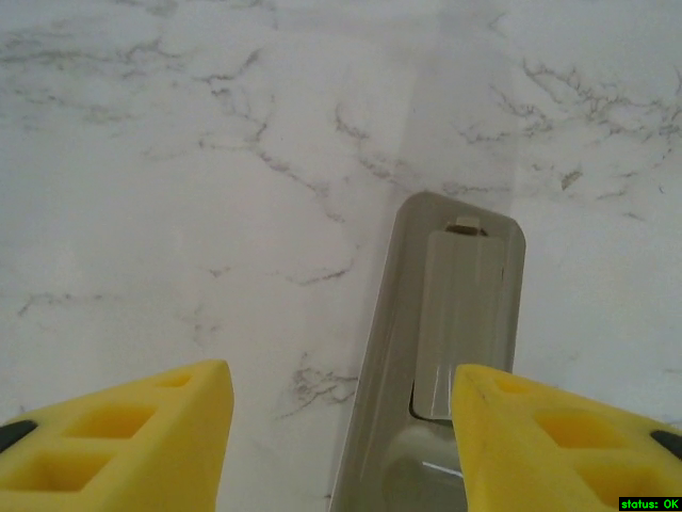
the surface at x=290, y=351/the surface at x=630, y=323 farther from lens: The surface at x=630, y=323.
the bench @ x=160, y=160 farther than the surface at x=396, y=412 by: 3 cm.
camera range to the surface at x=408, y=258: 14 cm.
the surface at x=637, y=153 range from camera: 20 cm.
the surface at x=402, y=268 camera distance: 14 cm.
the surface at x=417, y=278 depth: 14 cm.
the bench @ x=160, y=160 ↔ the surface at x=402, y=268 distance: 10 cm.
